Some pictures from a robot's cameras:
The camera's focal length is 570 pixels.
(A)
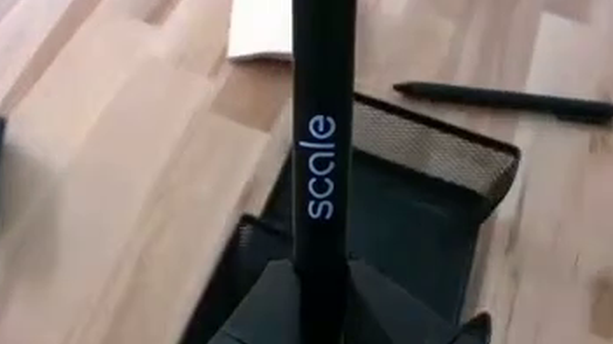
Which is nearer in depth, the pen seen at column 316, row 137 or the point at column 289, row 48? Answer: the pen seen at column 316, row 137
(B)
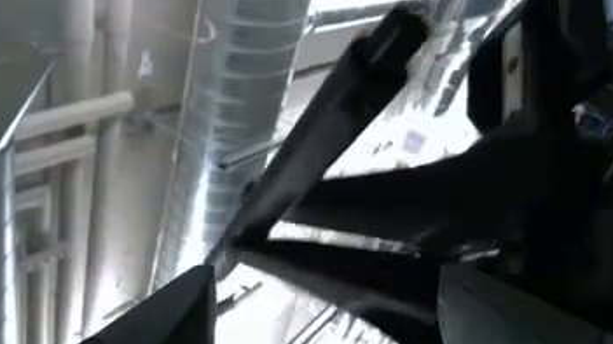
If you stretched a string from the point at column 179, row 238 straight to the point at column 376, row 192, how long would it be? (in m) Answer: 3.125 meters
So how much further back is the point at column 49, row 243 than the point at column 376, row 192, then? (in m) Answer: 2.518 meters
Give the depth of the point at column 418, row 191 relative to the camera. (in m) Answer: 0.143 meters
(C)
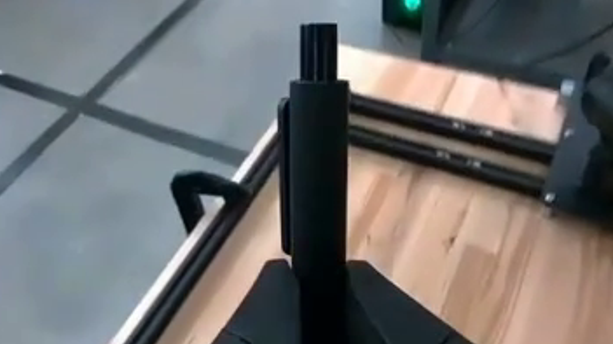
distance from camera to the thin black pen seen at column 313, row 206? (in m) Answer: 0.096 meters
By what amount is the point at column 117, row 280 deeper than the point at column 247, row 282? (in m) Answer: 1.044 meters
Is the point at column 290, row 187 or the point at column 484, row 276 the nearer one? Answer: the point at column 290, row 187
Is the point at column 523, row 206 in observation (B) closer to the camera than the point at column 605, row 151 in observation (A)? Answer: yes
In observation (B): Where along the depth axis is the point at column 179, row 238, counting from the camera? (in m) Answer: 3.157 meters
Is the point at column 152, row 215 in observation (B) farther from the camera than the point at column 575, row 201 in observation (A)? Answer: yes
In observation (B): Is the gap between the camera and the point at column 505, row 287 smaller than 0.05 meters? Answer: no
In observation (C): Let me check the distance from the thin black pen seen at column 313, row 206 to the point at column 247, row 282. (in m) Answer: 0.514 meters
